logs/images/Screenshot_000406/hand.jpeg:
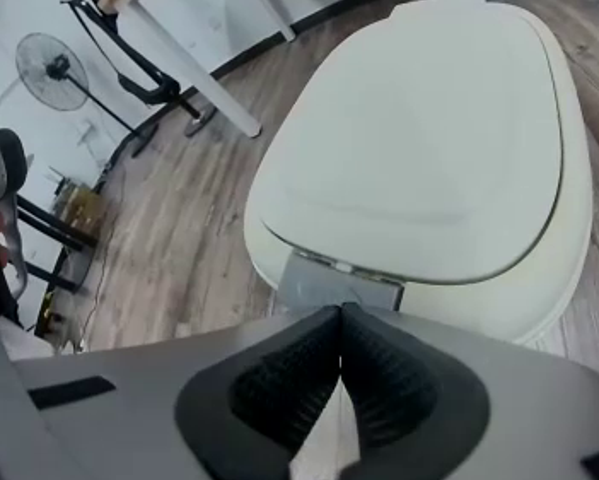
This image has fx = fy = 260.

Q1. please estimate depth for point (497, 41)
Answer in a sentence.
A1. Measured from the camera, point (497, 41) is 12 cm away.

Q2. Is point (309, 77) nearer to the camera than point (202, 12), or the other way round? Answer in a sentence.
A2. Of the two, point (202, 12) and point (309, 77), the one nearest the camera is point (309, 77).

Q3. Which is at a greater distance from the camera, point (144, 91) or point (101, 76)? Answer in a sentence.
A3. Of the two, point (144, 91) and point (101, 76), the farther is point (101, 76).

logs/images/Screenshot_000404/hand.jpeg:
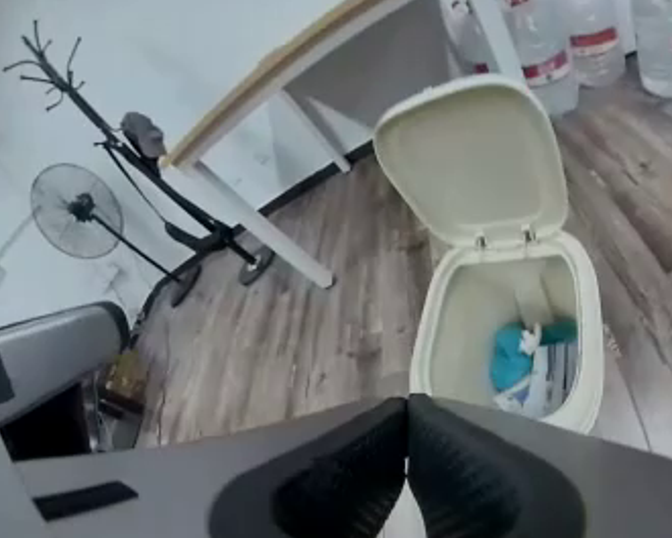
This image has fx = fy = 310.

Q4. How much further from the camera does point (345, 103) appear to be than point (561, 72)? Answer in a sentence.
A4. Along the optical axis, point (345, 103) is offset behind point (561, 72) by 85 cm.

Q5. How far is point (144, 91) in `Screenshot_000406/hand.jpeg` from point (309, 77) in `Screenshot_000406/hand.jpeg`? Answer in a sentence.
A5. The 3D distance between point (144, 91) in `Screenshot_000406/hand.jpeg` and point (309, 77) in `Screenshot_000406/hand.jpeg` comes to 110 cm.

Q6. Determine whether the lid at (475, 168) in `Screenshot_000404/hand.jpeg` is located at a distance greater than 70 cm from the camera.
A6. Nope.

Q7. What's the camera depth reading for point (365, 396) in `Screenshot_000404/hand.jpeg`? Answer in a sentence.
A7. Point (365, 396) in `Screenshot_000404/hand.jpeg` lies at roughly 97 cm from the camera.

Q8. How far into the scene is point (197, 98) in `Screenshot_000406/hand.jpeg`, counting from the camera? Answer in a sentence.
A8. Measured from the camera, point (197, 98) in `Screenshot_000406/hand.jpeg` is 205 cm away.

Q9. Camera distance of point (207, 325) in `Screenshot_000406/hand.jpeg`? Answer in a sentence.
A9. Point (207, 325) in `Screenshot_000406/hand.jpeg` sits 85 cm from the camera.

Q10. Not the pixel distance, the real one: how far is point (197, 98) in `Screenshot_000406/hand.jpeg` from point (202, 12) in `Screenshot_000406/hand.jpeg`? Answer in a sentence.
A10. Going straight from point (197, 98) in `Screenshot_000406/hand.jpeg` to point (202, 12) in `Screenshot_000406/hand.jpeg` covers 74 cm.

